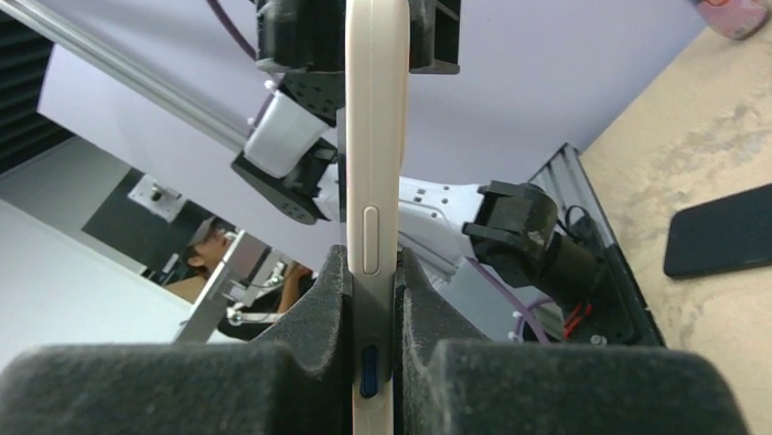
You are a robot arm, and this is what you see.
1. Side of the black phone located at (769, 225) with respect to the end effector: left or right?
The black phone located at (769, 225)? right.
2. how far is the black phone located at (769, 225) in front of gripper along the direction its pointing
Still 129 mm.
3. Is the white phone case located at (376, 4) within a radius of 100 mm around the gripper fingertips?
Yep
